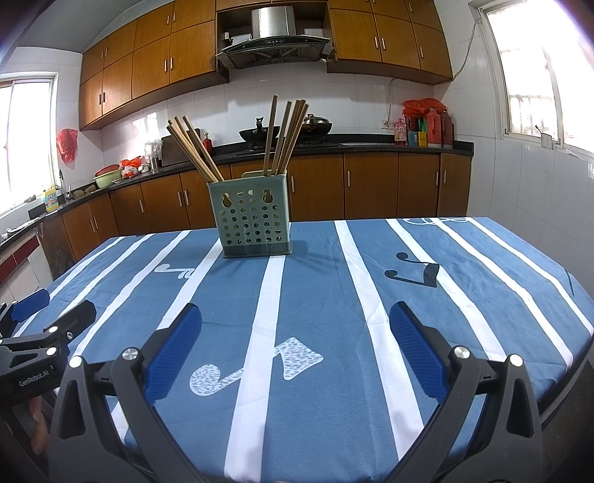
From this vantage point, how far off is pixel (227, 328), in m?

0.248

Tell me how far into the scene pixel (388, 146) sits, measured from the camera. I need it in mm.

1405

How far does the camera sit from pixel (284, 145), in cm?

31.8

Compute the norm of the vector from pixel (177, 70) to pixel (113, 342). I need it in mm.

1932

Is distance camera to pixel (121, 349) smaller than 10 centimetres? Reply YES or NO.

NO

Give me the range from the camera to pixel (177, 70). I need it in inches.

48.6

